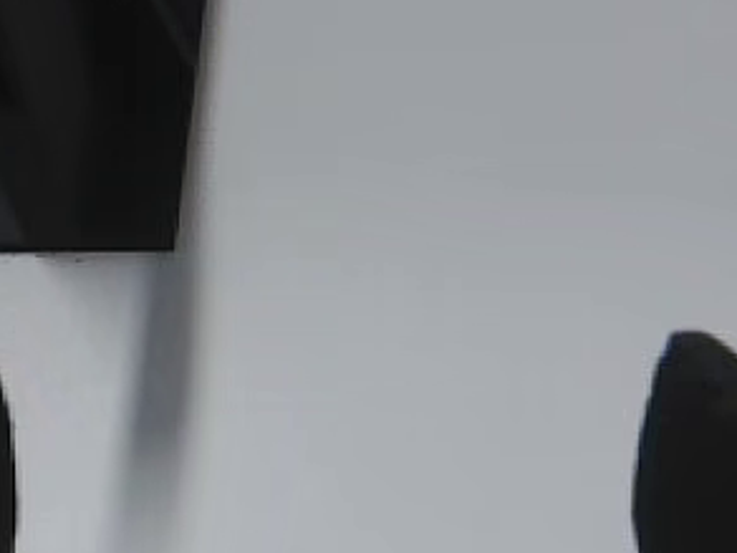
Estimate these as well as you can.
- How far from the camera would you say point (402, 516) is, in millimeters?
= 358
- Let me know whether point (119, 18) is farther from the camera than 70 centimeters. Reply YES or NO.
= NO
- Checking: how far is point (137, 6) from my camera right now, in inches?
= 16.5
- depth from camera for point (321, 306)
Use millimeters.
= 395
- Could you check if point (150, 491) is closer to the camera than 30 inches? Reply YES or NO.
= YES
